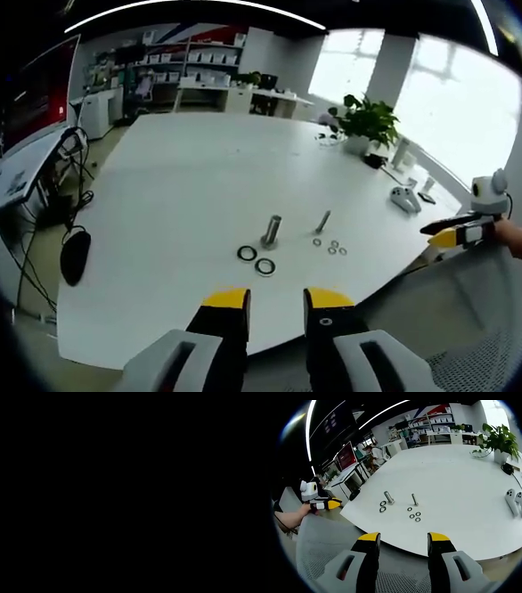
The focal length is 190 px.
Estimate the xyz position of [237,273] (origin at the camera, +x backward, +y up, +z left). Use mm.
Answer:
(-289, -127, 39)

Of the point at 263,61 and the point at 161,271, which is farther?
the point at 263,61

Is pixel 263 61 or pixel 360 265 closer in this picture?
pixel 360 265

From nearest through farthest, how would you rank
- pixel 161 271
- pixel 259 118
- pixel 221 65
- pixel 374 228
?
pixel 161 271, pixel 374 228, pixel 259 118, pixel 221 65

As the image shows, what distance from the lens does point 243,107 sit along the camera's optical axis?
3.100m

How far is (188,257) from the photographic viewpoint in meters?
0.293

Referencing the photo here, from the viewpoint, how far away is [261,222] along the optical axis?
398 millimetres

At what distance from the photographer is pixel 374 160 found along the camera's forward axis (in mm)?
889

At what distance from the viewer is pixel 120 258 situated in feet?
0.824

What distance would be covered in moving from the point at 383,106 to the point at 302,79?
4649 mm

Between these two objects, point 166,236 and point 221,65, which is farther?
point 221,65

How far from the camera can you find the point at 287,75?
16.447 feet

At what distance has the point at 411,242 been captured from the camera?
1.419ft

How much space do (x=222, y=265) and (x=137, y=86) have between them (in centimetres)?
520.6

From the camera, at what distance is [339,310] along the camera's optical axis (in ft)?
0.236

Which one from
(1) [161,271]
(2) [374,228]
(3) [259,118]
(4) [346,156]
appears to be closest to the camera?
(1) [161,271]

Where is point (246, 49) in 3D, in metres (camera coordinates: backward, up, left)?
(-4.513, 4.529, 0.540)

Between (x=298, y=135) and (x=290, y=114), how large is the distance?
309.5 centimetres

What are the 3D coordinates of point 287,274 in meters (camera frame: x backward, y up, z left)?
(-0.303, -0.136, -0.044)

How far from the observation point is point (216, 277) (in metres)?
0.275

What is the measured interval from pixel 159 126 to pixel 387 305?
3.526 feet

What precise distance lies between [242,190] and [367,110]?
0.896 m

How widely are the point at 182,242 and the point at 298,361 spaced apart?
0.904 feet
